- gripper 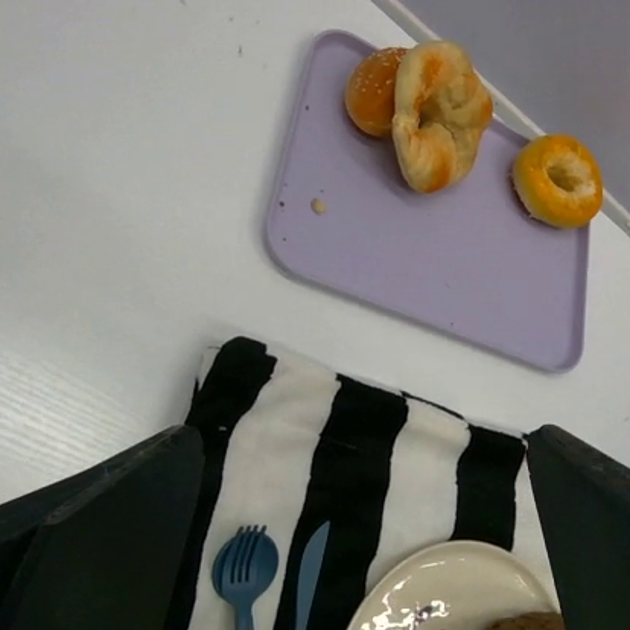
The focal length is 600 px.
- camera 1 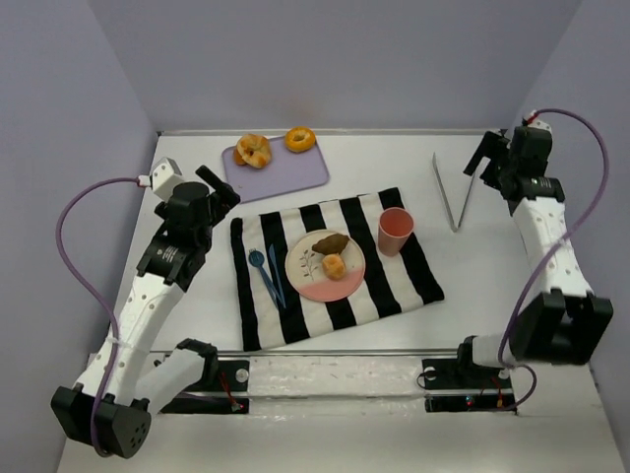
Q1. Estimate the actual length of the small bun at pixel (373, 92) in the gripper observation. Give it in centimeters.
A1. approximately 6 centimetres

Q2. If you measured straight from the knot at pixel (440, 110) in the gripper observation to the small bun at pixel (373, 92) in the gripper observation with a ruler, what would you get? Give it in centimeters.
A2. approximately 5 centimetres

